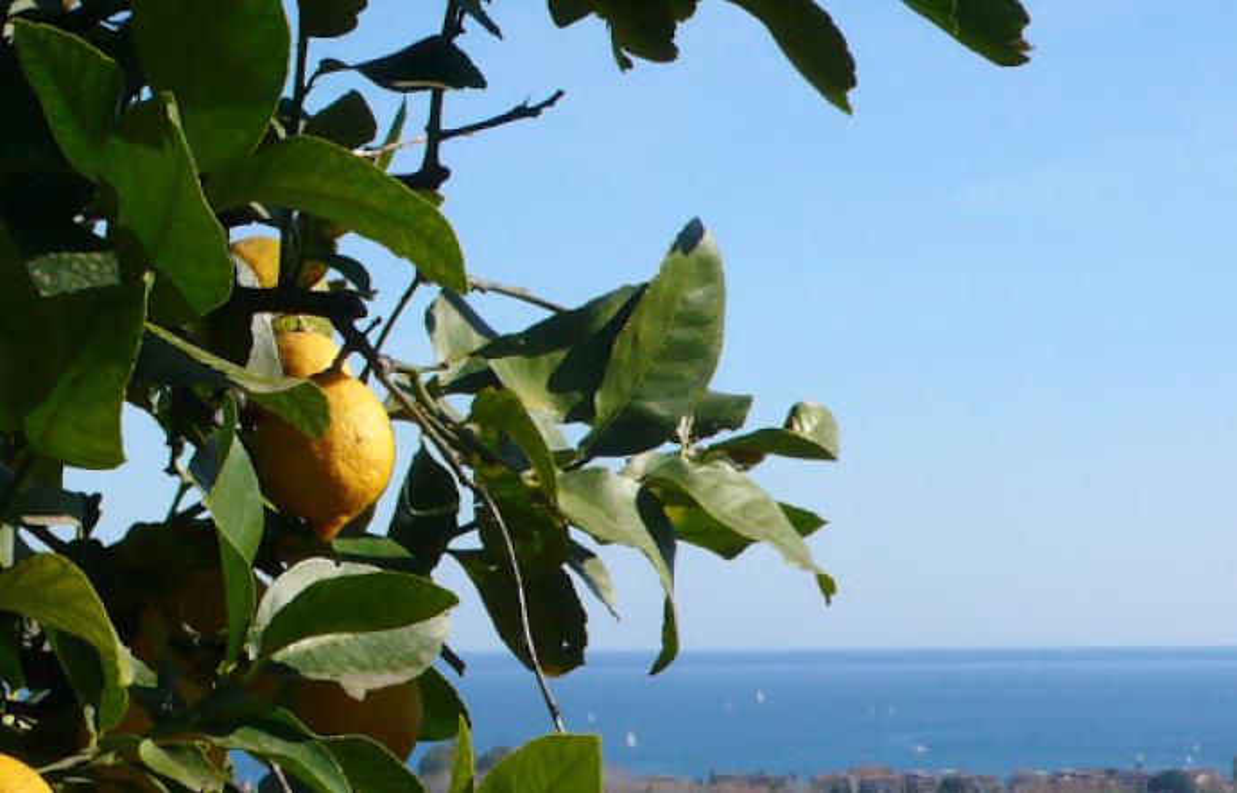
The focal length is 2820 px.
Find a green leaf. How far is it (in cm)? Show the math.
Position in the image: (233, 522)
Edges: (226, 402), (235, 661)
Apparent span = sqrt((235 - 226)^2 + (661 - 402)^2) = 259 px
Physical span: about 9.9 cm
Distance from the camera = focal length * physical span / apparent span = 2820 * 9.9 / 259 = 107.8 cm
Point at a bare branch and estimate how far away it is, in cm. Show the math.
Position in the image: (506, 117)
Edges: (440, 139), (565, 94)
Apparent span = sqrt((565 - 440)^2 + (139 - 94)^2) = 133 px
Physical span: about 6.2 cm
Distance from the camera = focal length * physical span / apparent span = 2820 * 6.2 / 133 = 131.5 cm
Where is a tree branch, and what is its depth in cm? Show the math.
Position in the image: (472, 487)
Edges: (343, 322), (565, 731)
Apparent span = sqrt((565 - 343)^2 + (731 - 322)^2) = 465 px
Physical span: about 19.7 cm
Distance from the camera = focal length * physical span / apparent span = 2820 * 19.7 / 465 = 119.5 cm
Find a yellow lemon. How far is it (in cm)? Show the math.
Position in the image: (327, 458)
Edges: (284, 512), (377, 397)
Apparent span = sqrt((377 - 284)^2 + (512 - 397)^2) = 148 px
Physical span: about 6.3 cm
Distance from the camera = focal length * physical span / apparent span = 2820 * 6.3 / 148 = 120.0 cm
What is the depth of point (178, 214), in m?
0.982
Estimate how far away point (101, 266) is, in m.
1.047
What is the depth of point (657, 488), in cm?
123.8
